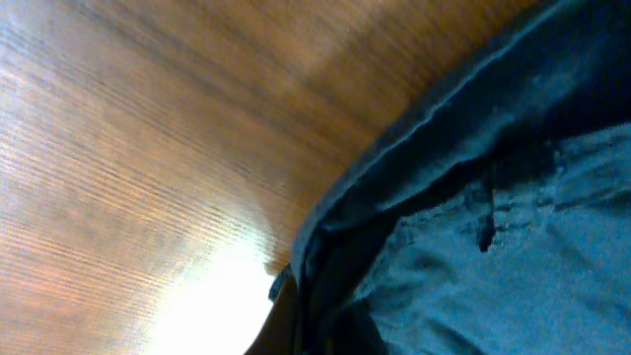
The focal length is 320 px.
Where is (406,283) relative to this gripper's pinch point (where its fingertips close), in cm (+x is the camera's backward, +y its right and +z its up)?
(-1.5, 3.2, -0.3)

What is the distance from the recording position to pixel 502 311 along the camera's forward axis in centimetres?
13.2

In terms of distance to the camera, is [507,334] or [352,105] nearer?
[352,105]

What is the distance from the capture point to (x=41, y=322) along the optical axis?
0.099 m

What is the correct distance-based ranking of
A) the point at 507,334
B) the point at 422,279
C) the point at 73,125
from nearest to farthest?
1. the point at 73,125
2. the point at 422,279
3. the point at 507,334

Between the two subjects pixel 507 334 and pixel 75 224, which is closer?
pixel 75 224

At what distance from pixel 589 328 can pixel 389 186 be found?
5.77 inches

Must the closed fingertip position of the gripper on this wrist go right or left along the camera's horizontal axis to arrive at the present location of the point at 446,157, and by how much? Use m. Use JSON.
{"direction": "right", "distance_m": 0.035}

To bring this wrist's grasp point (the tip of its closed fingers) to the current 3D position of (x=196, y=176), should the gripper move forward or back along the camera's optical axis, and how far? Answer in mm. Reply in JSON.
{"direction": "back", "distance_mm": 18}

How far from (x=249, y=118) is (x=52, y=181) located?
4.8 cm

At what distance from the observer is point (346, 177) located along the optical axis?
84mm

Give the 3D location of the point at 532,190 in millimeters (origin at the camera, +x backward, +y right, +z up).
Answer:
(-91, 62, -4)

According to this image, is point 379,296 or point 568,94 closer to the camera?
point 568,94

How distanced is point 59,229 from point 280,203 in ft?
0.184

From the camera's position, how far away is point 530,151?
0.087 meters

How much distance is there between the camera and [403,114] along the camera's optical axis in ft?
0.249

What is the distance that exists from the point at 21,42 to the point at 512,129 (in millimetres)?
107

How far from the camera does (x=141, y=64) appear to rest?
0.201 feet

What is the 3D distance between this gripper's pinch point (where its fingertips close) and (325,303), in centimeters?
2.2

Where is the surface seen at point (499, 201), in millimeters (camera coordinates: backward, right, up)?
(-92, 53, -7)

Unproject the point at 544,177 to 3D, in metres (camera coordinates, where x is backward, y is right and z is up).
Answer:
(-0.088, 0.064, 0.000)

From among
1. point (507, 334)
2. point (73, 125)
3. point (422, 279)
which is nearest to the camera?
point (73, 125)

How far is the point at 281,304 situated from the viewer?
0.240 feet

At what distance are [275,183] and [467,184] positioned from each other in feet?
0.175

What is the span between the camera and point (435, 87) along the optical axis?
73mm

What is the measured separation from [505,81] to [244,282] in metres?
0.092

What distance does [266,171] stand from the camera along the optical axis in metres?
0.079
